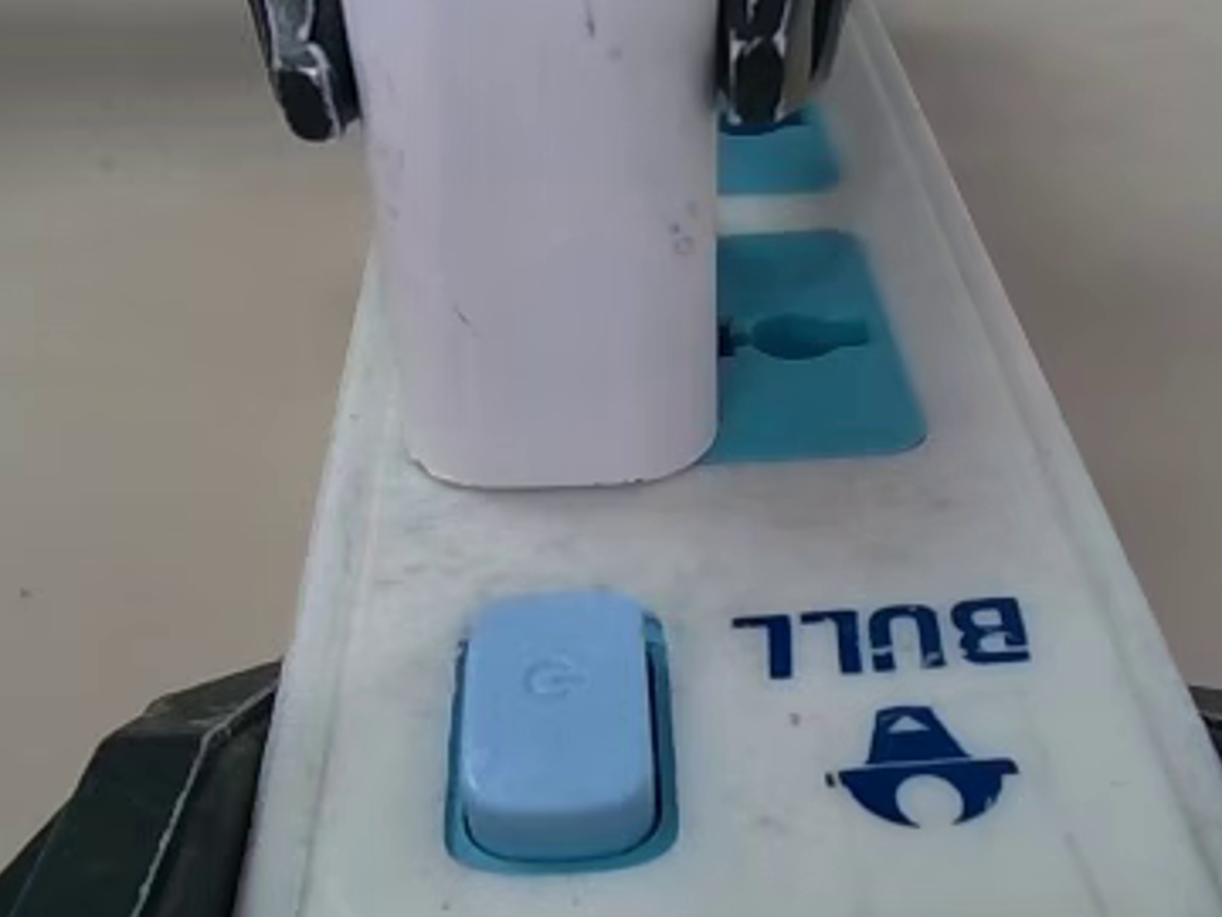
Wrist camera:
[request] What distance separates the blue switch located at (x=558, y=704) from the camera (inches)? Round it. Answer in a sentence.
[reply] The distance from the camera to the blue switch located at (x=558, y=704) comes out to 3in.
